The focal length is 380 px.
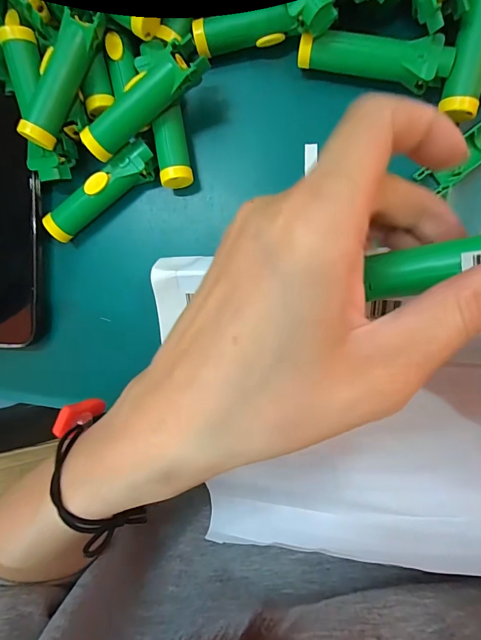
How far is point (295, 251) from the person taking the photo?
0.102 m

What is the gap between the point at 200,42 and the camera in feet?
0.721

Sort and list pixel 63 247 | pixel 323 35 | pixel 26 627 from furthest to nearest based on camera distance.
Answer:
1. pixel 63 247
2. pixel 323 35
3. pixel 26 627

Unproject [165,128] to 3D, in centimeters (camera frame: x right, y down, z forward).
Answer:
(-4.5, -11.3, 22.5)

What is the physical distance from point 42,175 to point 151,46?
102 mm

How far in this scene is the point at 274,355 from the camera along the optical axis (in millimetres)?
103

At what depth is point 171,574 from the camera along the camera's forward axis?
0.834 feet

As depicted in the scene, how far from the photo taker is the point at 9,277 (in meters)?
0.320

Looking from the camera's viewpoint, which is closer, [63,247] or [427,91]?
[427,91]

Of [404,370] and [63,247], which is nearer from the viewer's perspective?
[404,370]

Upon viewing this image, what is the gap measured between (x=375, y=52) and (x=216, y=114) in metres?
0.101

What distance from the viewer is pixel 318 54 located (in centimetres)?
21.1

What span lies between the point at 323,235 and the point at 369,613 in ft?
0.671

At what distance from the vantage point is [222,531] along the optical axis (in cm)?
27.6

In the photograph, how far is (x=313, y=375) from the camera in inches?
4.08

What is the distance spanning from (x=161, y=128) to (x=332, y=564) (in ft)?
0.980

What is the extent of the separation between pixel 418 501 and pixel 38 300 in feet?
0.886

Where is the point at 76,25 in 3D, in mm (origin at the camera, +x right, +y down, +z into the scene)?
(-90, -161, 208)

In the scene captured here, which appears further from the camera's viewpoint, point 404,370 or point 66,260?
point 66,260

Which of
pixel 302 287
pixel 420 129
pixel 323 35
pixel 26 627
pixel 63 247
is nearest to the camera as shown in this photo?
pixel 302 287

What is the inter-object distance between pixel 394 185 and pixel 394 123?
0.028 m

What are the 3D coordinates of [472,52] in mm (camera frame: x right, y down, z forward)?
(119, -138, 196)

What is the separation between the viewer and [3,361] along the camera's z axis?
26.0 centimetres
